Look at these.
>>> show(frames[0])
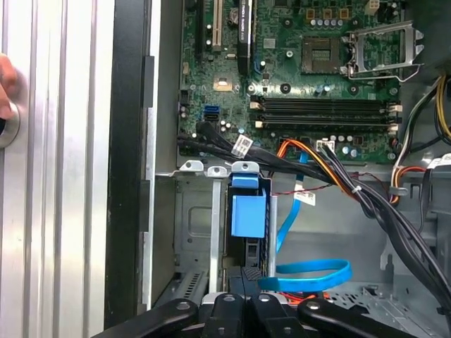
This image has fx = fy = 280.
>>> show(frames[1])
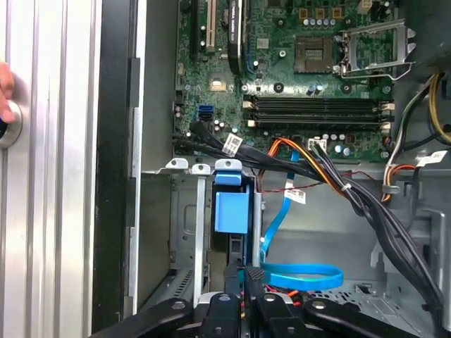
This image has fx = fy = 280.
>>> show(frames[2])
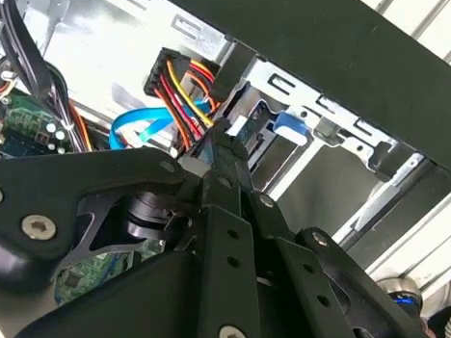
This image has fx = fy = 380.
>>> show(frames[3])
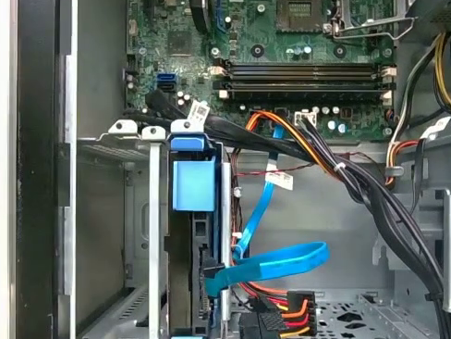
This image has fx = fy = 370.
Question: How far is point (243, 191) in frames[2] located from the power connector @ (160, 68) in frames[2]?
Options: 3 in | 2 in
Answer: 3 in

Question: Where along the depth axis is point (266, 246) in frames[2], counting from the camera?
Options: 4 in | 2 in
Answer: 4 in

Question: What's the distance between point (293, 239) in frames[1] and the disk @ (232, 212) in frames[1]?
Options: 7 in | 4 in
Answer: 7 in

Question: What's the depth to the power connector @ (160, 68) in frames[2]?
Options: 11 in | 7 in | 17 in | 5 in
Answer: 7 in

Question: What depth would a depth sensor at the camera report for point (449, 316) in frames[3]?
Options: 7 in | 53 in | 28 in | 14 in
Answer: 7 in

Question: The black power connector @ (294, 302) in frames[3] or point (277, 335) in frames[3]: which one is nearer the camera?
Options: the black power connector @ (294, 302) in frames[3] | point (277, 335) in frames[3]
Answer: point (277, 335) in frames[3]

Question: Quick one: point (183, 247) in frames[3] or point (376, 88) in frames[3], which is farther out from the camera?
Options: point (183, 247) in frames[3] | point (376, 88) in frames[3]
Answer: point (376, 88) in frames[3]

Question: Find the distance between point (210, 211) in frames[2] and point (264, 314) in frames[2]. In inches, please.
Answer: 1 in.

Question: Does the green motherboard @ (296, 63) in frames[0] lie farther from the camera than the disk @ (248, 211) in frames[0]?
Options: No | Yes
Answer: Yes

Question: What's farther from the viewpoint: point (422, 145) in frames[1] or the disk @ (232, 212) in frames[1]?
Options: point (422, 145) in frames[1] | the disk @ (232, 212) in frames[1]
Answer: point (422, 145) in frames[1]

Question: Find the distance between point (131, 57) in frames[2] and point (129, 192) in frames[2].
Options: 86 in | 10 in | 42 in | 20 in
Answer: 10 in

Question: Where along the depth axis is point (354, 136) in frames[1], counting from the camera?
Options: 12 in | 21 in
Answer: 12 in

